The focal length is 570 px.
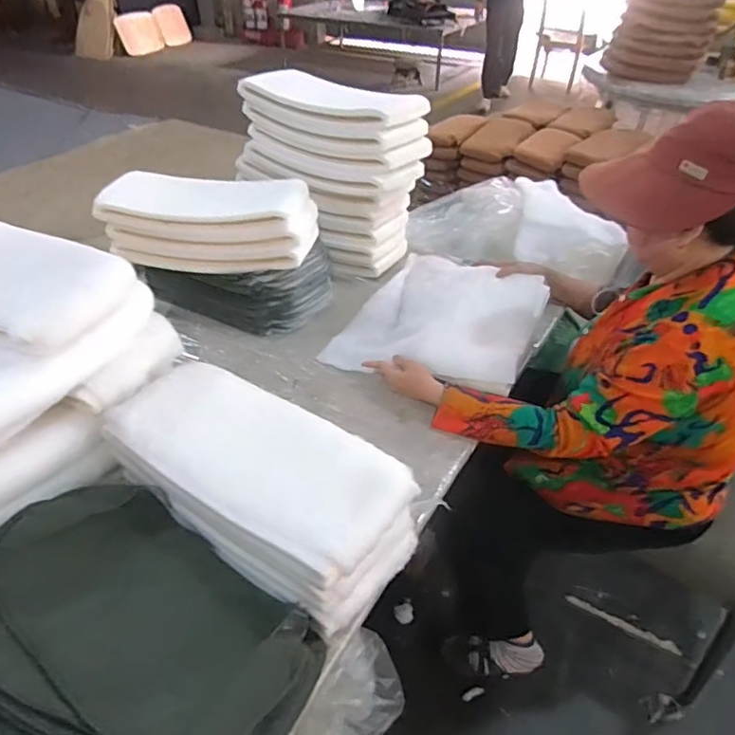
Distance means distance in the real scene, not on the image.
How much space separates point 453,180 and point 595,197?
1700 mm

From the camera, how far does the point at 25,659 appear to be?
65.2 cm

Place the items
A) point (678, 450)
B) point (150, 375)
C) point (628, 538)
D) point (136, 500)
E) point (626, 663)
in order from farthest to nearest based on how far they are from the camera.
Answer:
point (626, 663) > point (628, 538) > point (678, 450) > point (150, 375) > point (136, 500)

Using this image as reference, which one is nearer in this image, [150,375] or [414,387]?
[150,375]

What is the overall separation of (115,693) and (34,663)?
0.118m

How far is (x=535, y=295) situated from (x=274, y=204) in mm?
617

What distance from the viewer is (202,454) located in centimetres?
82.9

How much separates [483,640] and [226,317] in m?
1.037

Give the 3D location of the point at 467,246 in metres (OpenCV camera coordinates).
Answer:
(0.306, -0.373, 1.775)

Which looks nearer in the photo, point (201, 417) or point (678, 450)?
point (201, 417)

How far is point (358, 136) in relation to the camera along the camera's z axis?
129.7 centimetres

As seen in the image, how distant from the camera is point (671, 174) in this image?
0.918 meters

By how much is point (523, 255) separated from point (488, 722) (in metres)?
1.176

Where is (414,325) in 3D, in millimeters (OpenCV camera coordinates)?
(103, -91, 1249)

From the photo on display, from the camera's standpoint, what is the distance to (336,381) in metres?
1.197

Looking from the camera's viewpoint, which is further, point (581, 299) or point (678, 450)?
point (581, 299)

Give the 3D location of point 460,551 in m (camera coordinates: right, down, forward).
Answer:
(0.269, 0.532, 1.628)

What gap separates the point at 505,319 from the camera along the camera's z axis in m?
1.240

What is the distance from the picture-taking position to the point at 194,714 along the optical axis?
59.6 centimetres

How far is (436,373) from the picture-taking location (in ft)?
3.621

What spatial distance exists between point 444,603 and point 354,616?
910 mm

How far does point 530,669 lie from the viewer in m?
1.405

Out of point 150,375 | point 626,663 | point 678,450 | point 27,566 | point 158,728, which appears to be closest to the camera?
point 158,728
